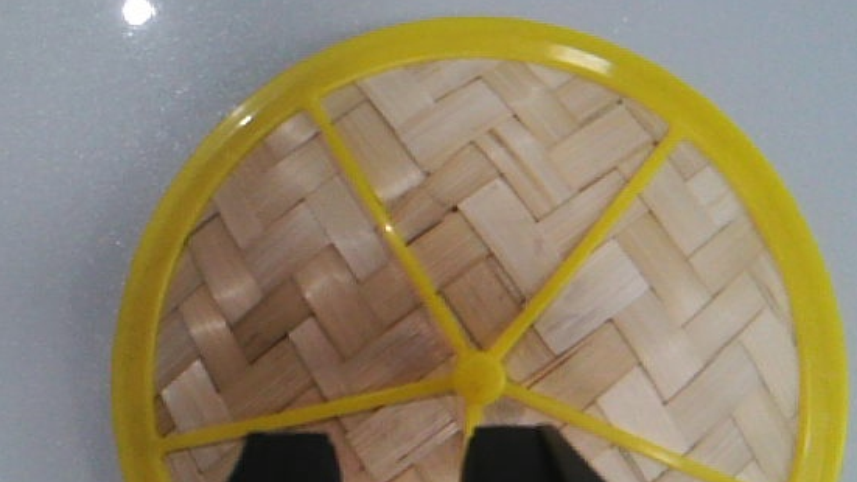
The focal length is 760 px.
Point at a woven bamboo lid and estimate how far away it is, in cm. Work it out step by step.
Pixel: (462, 226)
Opposite edges: (117, 412), (822, 266)
Span in pixels = √((822 - 117)² + (412 - 266)²) = 720 px
Physical span ≈ 21.5 cm
Distance = focal length × physical span / span in pixels = 760 × 21.5 / 720 = 22.7 cm
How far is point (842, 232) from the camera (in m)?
0.250
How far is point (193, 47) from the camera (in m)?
0.263
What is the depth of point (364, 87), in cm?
23.5
